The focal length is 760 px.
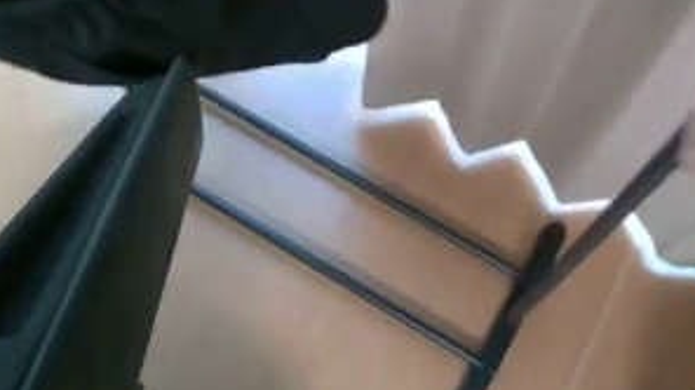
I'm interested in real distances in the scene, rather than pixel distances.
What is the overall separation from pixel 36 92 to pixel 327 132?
53.9 cm

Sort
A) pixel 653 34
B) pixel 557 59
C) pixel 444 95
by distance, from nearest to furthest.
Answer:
pixel 653 34 → pixel 557 59 → pixel 444 95

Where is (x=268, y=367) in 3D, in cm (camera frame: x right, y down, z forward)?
(-12.4, 28.5, 130.4)

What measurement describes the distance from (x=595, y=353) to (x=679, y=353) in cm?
15.1

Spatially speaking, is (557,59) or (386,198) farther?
(386,198)

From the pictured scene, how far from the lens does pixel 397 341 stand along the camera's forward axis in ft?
4.301

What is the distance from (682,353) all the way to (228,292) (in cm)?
79.1

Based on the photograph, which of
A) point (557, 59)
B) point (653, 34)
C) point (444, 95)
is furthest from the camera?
point (444, 95)

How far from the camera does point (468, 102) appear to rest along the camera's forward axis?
1.207 m

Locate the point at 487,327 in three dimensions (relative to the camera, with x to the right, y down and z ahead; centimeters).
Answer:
(24.5, 22.9, 131.3)

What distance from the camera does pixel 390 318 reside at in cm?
132.3

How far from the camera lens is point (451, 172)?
1.396 meters

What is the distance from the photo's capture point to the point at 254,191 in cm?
139.4

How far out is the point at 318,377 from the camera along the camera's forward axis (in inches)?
51.06

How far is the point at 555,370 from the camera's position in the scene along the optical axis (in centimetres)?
129.1

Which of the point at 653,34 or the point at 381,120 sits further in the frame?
the point at 381,120

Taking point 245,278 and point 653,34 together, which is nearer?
point 653,34

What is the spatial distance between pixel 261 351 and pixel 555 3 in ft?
2.479

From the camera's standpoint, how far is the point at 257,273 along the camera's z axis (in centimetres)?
135.0

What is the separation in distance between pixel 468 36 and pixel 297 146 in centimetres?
44.6

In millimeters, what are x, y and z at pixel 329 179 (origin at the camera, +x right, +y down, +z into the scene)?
(-26, -28, 1397)

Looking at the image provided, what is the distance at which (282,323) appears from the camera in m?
1.324

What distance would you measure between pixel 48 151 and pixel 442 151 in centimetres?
71.0
